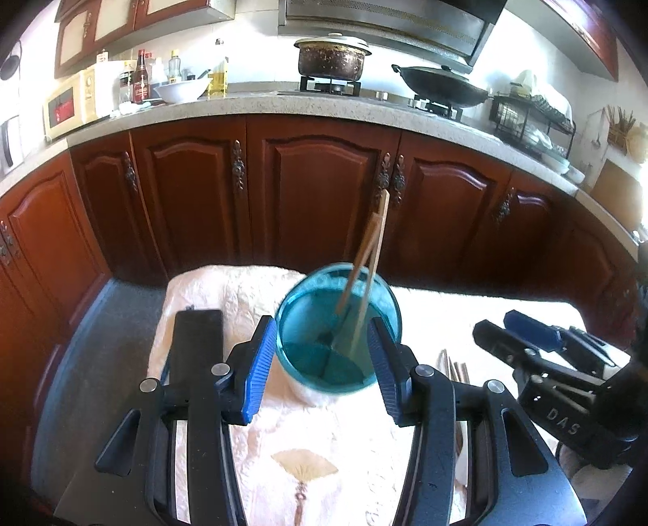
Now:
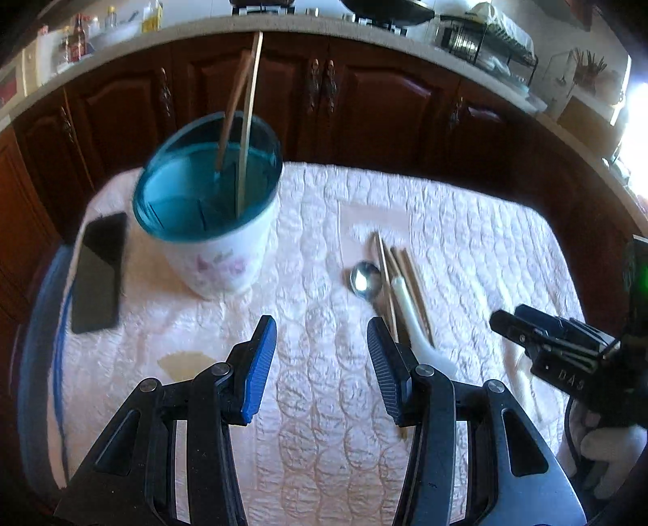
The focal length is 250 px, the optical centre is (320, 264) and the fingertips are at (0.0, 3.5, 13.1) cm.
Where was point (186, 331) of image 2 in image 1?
[295, 432]
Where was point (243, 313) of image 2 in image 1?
[345, 421]
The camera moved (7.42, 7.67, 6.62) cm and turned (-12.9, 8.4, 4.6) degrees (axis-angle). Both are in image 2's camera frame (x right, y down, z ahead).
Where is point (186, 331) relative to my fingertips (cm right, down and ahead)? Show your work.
Same point in image 1: (295, 432)
Lens distortion: too large to triangulate
Estimated depth ≈ 20.8 cm
Right of the camera ≈ -12.8 cm
Down from the camera ≈ 6.4 cm
Offset = (right, down, depth) − fingertips = (-12.8, 6.4, 20.8) − (0.0, 3.5, 13.1) = (-12.8, 2.9, 7.7) cm
Would closing now pinch that exact spot? no
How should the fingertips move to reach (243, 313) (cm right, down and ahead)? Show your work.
Same point in image 1: (345, 421)
Lens distortion: too large to triangulate
Estimated depth ≈ 23.2 cm
Right of the camera ≈ -7.5 cm
Down from the camera ≈ 4.7 cm
Offset = (right, down, depth) − fingertips = (-7.5, 4.7, 23.2) − (0.0, 3.5, 13.1) = (-7.5, 1.2, 10.1) cm
Would closing now pinch that exact spot? no
